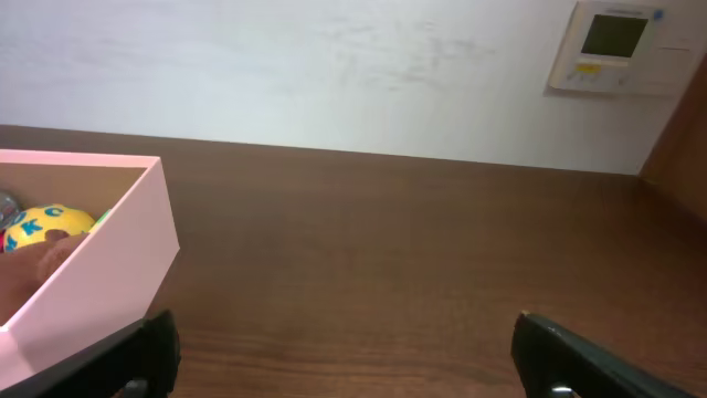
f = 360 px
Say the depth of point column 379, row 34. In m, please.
Around 0.528 m.
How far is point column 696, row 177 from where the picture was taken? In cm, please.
Maybe 54.2 cm.
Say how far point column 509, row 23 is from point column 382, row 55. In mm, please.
roughly 188 mm
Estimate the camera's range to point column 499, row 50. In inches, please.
It's roughly 21.1 in from the lens.
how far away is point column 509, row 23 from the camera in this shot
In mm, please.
That's 517 mm.
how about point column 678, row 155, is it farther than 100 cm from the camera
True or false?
false
